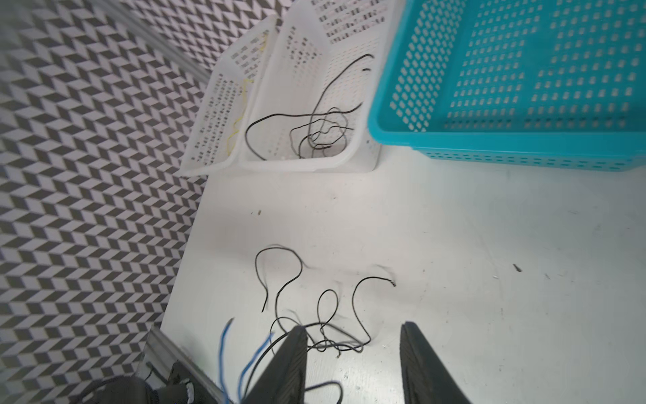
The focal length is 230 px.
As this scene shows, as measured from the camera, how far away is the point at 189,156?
595 mm

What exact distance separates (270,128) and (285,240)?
21.2 centimetres

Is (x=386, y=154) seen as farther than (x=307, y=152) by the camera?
No

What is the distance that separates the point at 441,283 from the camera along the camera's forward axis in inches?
10.38

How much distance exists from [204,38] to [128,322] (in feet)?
2.476

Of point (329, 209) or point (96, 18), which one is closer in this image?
point (329, 209)

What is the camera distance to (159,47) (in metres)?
0.642

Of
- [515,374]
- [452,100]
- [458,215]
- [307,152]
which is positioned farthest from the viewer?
[307,152]

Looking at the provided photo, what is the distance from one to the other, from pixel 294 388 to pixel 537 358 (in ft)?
0.785

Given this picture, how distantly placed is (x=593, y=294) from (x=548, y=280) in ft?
0.096

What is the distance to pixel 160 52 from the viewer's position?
25.76 inches

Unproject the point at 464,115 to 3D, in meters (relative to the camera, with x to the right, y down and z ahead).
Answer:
(0.165, -0.117, 0.303)

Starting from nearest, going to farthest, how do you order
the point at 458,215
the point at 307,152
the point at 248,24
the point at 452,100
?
the point at 458,215
the point at 452,100
the point at 307,152
the point at 248,24

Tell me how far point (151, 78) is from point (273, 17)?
0.428 meters

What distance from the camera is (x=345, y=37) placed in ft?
1.528

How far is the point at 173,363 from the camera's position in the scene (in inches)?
20.25

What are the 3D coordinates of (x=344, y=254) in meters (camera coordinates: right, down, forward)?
(0.005, 0.068, 0.354)

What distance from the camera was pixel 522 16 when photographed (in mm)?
298

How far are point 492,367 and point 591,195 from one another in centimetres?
18.1

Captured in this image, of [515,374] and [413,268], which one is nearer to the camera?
[515,374]

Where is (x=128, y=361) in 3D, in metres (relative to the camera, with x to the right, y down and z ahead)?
(-0.597, 0.400, 0.626)

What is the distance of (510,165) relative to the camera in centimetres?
25.8

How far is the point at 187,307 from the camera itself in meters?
0.570
